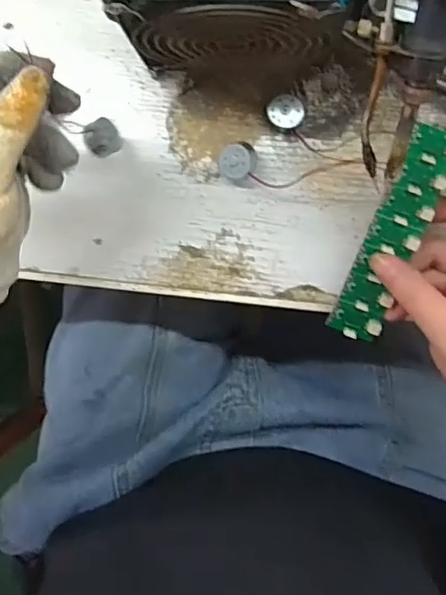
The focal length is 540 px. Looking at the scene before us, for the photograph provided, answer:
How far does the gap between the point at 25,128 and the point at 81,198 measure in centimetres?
12.0

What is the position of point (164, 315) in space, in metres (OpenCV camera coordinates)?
(-0.055, 0.012, 0.522)

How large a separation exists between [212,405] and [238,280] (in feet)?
0.441

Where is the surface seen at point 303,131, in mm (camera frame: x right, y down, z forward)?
(55, -114, 350)

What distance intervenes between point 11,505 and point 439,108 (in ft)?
1.445

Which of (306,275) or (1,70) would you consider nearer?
(1,70)

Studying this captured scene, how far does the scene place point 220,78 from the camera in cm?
34.8

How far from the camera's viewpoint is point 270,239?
361 millimetres

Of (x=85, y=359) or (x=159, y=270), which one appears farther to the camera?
(x=85, y=359)

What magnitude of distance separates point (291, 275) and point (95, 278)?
0.430ft

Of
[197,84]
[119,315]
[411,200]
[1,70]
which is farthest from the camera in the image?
[119,315]

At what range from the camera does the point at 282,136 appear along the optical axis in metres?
0.351

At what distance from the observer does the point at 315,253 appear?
36.1 centimetres

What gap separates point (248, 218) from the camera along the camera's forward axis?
35.7cm

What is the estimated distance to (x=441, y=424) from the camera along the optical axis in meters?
0.481

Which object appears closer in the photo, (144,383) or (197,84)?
(197,84)

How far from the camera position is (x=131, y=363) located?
0.450 meters

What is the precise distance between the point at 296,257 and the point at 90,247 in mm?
139

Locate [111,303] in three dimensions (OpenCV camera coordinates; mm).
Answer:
(-91, 1, 447)

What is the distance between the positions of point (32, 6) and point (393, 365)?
40.3 cm

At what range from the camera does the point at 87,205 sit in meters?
0.361

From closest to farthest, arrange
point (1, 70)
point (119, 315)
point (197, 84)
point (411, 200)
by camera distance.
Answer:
point (1, 70) → point (411, 200) → point (197, 84) → point (119, 315)

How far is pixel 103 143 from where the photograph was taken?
0.320 metres
